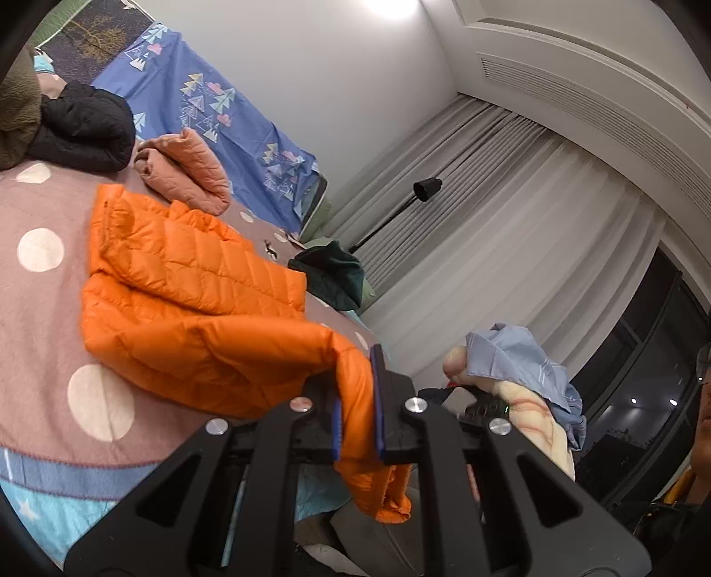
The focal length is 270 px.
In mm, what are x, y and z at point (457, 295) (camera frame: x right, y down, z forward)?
(537, 75, 1381)

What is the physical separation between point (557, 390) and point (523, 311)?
68.4cm

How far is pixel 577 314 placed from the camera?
1.024 metres

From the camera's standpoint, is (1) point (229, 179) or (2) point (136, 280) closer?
(2) point (136, 280)

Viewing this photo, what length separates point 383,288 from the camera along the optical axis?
1.600 m

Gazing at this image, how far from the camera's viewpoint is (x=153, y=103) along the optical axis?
724 mm

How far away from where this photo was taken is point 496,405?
0.421m

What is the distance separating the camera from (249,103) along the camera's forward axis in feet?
3.589

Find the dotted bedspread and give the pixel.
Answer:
[40, 213]

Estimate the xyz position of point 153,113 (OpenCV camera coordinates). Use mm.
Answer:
(-854, -711, 745)

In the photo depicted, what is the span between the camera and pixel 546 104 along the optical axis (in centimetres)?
113.4

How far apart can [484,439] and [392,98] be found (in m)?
2.125

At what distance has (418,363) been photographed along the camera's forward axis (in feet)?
4.438

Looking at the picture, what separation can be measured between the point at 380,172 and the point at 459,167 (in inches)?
23.03

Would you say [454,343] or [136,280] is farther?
[454,343]

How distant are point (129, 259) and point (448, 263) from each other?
146.1cm

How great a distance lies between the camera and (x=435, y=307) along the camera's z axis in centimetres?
141.8
